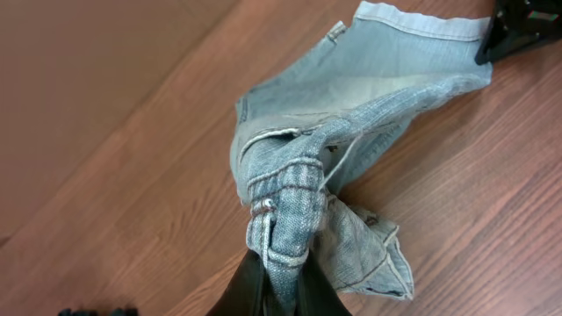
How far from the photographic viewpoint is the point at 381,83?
16.05 inches

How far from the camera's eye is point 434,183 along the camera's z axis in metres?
0.39

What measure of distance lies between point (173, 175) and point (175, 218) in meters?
0.08

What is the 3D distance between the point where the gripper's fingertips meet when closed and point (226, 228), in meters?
0.41

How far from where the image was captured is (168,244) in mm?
514

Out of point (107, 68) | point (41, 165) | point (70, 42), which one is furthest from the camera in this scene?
point (41, 165)

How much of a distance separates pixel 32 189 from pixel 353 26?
70.6cm

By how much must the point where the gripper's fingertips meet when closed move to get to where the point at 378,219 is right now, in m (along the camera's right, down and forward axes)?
(0.134, 0.052, 0.302)

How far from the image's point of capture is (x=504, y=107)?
374 millimetres

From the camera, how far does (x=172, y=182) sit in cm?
53.4

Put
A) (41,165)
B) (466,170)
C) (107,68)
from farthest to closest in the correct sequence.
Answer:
(41,165)
(107,68)
(466,170)

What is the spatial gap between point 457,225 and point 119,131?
24.98 inches

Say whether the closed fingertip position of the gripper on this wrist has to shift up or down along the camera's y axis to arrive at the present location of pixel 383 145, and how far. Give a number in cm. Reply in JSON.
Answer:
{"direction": "up", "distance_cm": 5.3}

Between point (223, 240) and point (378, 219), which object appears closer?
point (378, 219)

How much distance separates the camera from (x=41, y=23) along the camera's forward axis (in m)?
0.39

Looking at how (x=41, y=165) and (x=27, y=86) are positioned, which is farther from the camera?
(x=41, y=165)

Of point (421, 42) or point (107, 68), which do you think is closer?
point (421, 42)

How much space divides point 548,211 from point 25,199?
90.9 cm

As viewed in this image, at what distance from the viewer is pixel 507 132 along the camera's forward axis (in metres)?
0.37

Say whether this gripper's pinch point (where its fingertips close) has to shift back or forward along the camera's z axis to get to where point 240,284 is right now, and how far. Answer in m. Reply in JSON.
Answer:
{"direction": "back", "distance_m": 0.030}

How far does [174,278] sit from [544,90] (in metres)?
0.62

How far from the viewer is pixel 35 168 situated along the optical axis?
0.56 metres

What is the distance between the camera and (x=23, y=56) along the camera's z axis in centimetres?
40.3

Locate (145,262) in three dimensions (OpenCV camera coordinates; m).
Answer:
(-0.254, 0.193, 0.524)

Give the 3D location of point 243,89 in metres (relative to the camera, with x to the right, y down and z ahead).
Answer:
(-0.070, -0.126, 0.514)

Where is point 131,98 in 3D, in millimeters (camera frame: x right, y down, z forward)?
(-305, -121, 572)

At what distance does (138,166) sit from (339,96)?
16.28 inches
